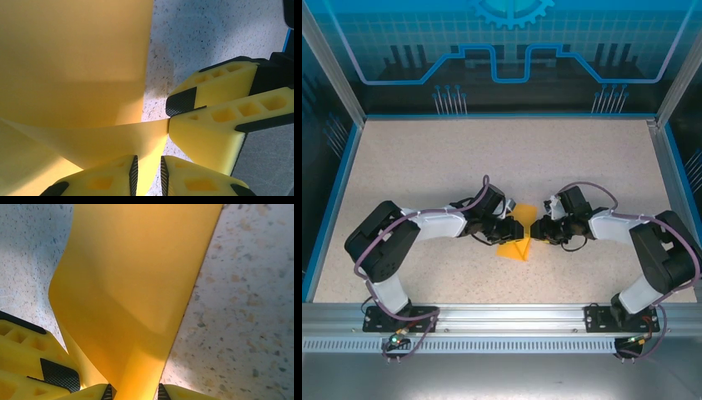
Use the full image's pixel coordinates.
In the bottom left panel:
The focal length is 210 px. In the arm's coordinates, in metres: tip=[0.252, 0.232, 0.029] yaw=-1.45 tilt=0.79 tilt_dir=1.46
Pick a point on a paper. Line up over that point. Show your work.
Paper: at (136, 266)
Where the gripper would land: (165, 373)
Gap right in the image ≈ -0.019 m
Gap up in the image ≈ 0.054 m
Image right, in the arm's axes = (cos(yaw), sin(yaw)) = (cos(-1.45), sin(-1.45)) = (0.121, -0.993)
Image up, in the arm's axes = (-sin(yaw), cos(yaw)) = (0.993, 0.121)
Move = gap right × image right + gap up × image up = -0.019 × (0.121, -0.993) + 0.054 × (0.993, 0.121) = (0.051, 0.025) m
New position = tip + move = (0.252, 0.232) + (0.051, 0.025) = (0.303, 0.257) m
Length of the move = √(0.051² + 0.025²) = 0.057 m
Lined up already (within 0.02 m)? 0.057 ≥ 0.02, so no
